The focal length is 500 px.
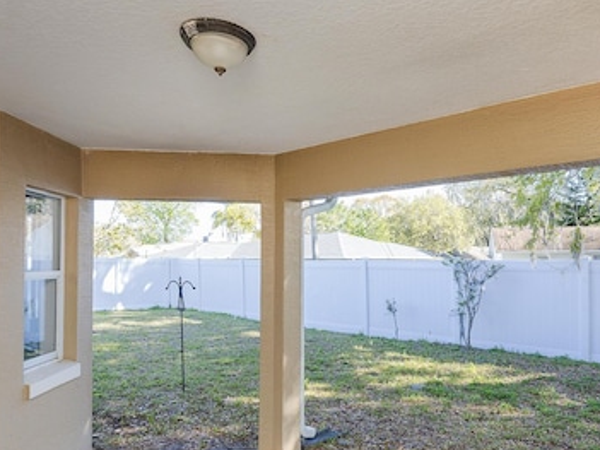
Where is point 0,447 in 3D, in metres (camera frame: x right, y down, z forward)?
(-1.96, 1.50, 3.62)

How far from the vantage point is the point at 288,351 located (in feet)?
15.0

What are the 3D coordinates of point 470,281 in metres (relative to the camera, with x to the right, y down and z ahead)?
(3.14, 1.03, 8.67)

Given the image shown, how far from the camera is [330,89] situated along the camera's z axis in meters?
2.89

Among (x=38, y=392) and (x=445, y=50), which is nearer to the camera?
(x=445, y=50)

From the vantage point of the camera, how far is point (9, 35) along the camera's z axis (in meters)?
2.39

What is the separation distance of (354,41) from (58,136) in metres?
2.97

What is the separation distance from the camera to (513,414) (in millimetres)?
5225

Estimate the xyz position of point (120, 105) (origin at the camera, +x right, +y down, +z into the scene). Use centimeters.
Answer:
(-108, -74, 339)

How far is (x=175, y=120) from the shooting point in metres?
3.68

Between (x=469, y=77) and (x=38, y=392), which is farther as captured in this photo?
(x=38, y=392)

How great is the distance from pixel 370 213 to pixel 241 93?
24.9 m

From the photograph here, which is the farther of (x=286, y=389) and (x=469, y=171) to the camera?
(x=286, y=389)

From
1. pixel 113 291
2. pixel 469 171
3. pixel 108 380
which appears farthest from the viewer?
pixel 113 291

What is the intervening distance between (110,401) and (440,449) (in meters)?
4.34

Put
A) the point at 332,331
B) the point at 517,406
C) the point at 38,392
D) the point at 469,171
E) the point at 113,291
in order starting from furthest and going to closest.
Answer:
the point at 113,291 > the point at 332,331 > the point at 517,406 > the point at 38,392 > the point at 469,171

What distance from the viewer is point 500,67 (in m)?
2.41

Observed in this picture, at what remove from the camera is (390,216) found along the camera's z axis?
26.2 metres

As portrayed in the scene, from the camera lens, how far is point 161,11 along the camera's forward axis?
208 cm

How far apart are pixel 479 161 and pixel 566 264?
232 inches

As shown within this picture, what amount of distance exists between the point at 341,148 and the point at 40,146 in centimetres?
225

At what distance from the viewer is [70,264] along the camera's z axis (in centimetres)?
476

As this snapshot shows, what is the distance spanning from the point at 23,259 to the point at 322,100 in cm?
249
